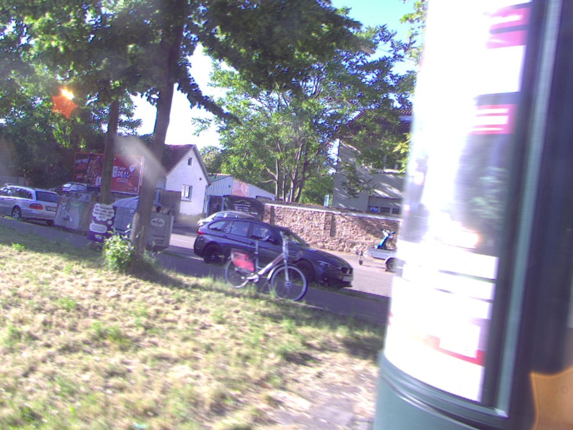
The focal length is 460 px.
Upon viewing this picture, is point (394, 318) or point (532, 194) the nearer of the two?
point (532, 194)

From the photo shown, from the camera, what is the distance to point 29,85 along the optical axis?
7.70 meters

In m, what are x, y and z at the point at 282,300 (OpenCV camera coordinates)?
(-0.09, 1.33, 7.44)

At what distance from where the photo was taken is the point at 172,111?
7.97 meters

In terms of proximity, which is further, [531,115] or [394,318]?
[394,318]

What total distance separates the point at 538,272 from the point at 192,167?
34.8 metres

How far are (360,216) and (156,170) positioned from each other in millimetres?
17763

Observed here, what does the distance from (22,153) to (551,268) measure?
121 ft

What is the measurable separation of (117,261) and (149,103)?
9.25 feet

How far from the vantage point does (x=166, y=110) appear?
7782 mm

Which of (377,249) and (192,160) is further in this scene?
(192,160)

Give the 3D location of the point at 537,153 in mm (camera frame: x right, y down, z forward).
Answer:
(1344, -318, 2635)

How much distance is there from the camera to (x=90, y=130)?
36.6 m

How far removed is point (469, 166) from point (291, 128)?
73.1 ft

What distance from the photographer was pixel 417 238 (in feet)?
10.3

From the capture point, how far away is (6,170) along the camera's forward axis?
39.5 metres

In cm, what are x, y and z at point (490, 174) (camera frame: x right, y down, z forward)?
(115, -22, 274)

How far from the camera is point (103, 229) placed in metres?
10.2

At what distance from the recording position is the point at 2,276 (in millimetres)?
6276

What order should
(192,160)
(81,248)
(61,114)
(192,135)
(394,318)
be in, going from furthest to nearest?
(192,160), (192,135), (81,248), (61,114), (394,318)

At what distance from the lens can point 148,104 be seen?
812cm

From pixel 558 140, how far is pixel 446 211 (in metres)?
0.67

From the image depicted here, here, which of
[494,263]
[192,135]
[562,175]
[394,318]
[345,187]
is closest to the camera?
[562,175]
